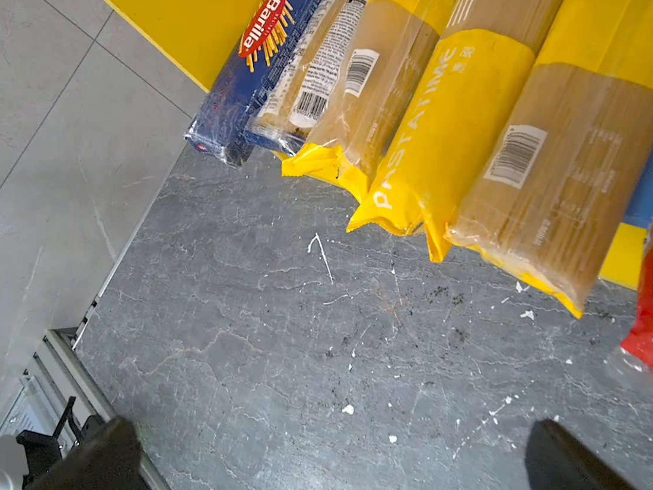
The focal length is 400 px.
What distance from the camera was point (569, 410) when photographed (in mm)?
336

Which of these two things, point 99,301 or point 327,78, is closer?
point 327,78

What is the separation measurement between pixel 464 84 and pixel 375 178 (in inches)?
3.49

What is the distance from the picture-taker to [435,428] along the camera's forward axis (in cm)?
38.2

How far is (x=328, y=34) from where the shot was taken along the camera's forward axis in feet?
1.139

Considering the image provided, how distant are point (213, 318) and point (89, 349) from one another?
259mm

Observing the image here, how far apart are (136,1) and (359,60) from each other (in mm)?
203

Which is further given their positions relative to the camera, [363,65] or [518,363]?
[518,363]

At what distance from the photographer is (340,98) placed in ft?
0.982

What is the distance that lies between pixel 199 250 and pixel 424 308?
35.4 centimetres

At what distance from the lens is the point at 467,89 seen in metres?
0.261

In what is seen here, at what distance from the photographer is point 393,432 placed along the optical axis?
39.9 centimetres

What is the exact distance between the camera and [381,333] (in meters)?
0.433

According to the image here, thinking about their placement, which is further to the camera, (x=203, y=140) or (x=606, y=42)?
(x=203, y=140)

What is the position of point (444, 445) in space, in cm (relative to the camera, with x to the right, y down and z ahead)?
(10.7, 16.7, 37.4)

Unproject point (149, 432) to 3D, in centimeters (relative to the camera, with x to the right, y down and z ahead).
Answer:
(-23.0, 22.6, 54.9)

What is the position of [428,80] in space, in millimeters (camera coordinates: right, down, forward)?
(76, -115, 285)

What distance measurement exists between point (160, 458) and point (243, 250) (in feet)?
0.857

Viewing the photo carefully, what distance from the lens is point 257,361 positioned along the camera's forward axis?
498 mm

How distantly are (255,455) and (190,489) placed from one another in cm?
9.8

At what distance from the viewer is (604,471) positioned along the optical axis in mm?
81

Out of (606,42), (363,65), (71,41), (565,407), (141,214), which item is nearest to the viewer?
(606,42)

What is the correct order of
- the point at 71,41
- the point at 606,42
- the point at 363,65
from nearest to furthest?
the point at 606,42
the point at 363,65
the point at 71,41
